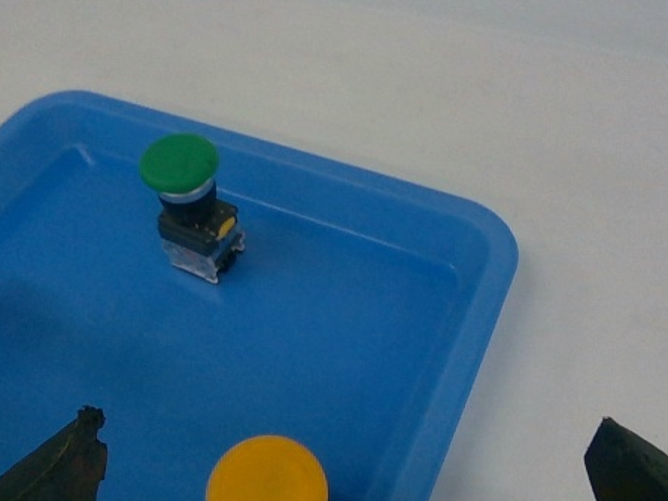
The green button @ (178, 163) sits two hundred eleven millimetres from the gripper's fingertips.
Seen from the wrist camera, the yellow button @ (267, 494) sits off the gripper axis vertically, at seventy-six millimetres down.
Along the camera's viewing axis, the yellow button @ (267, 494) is one hundred ninety millimetres out.
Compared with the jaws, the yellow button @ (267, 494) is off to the left.
